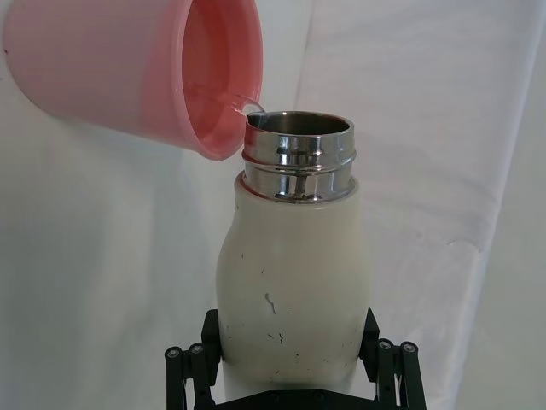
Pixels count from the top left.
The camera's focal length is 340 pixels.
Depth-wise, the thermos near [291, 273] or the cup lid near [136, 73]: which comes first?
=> The cup lid is nearer the lens.
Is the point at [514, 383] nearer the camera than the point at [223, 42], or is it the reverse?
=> the point at [223, 42]
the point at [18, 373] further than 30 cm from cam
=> no
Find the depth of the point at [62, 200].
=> Roughly 16.0 cm.
